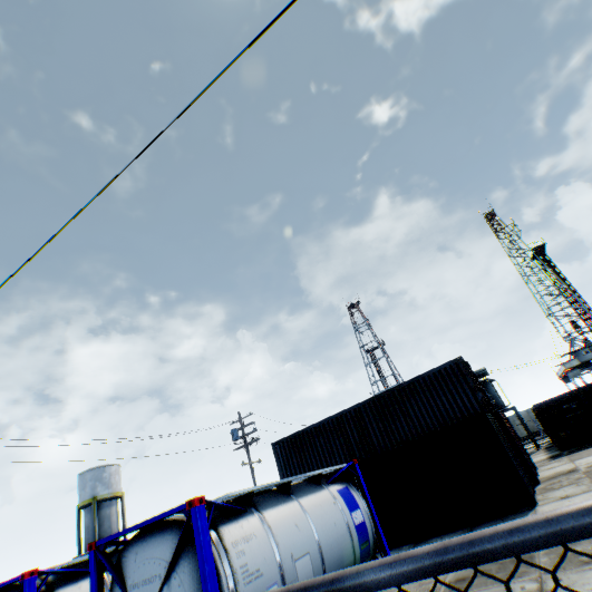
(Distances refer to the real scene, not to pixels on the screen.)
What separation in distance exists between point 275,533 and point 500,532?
7.57m

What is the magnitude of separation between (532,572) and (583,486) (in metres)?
6.94

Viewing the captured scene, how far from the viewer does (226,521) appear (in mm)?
6568

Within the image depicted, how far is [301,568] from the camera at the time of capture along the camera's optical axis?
7.07 metres

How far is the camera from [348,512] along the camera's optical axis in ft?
31.2

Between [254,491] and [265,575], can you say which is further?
[254,491]

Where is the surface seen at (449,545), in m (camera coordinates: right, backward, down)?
(0.40, -0.90, 0.65)

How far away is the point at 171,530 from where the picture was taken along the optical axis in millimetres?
6227

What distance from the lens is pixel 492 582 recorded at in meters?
6.62

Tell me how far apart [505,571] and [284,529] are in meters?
4.47

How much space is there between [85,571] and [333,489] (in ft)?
21.3

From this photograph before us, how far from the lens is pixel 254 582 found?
6.01 metres

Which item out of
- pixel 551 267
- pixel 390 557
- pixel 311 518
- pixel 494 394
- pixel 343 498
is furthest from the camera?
pixel 551 267

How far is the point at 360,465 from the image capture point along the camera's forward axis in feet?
47.5

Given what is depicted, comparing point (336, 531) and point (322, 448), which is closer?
point (336, 531)

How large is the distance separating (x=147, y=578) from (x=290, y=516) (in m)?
2.97

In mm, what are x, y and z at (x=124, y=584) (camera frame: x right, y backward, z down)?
(-3008, -6241, 5123)

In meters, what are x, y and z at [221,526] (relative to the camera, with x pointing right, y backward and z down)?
(-1.33, -6.36, 4.19)

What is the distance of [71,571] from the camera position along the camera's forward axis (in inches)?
334

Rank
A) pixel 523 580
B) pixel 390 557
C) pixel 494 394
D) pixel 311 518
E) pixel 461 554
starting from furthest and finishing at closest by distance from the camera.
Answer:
1. pixel 494 394
2. pixel 311 518
3. pixel 523 580
4. pixel 390 557
5. pixel 461 554

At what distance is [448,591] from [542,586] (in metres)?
1.97

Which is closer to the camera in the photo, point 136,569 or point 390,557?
point 390,557

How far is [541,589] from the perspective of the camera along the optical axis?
18.5 ft
